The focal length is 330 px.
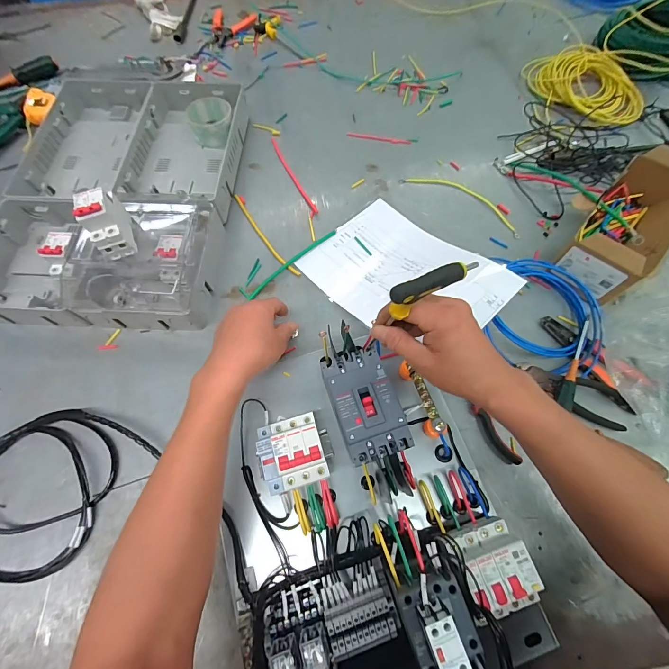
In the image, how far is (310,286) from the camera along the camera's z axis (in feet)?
1.775

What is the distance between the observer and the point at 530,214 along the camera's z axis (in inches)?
23.68

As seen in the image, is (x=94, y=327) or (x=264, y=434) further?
(x=94, y=327)

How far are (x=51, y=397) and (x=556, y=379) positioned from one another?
28.39 inches

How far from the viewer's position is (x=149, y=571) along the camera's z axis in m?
0.262

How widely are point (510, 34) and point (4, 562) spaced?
4.431 ft

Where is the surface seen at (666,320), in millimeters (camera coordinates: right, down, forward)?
(377, -16, 378)

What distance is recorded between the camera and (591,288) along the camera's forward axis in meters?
0.504

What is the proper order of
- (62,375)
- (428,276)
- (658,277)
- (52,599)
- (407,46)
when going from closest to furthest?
(428,276) < (52,599) < (658,277) < (62,375) < (407,46)

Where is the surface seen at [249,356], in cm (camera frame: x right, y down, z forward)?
(-9.1, 2.4, 35.9)

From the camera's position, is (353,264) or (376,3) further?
(376,3)

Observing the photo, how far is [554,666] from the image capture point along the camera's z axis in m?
0.370

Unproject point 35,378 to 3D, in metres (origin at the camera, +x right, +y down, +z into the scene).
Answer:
(-0.448, 0.066, 0.500)

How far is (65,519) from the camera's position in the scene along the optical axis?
42.0cm

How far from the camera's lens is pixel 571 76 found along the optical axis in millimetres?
676

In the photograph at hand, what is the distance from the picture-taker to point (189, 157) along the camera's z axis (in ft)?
2.096

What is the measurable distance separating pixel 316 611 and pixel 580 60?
1.046 m

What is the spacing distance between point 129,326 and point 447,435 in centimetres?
49.9

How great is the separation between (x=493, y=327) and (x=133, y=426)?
0.525 m

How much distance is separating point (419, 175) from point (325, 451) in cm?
52.5

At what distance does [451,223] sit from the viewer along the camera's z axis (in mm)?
586

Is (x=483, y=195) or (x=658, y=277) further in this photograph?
(x=483, y=195)

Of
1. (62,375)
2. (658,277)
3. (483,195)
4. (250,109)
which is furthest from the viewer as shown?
(250,109)
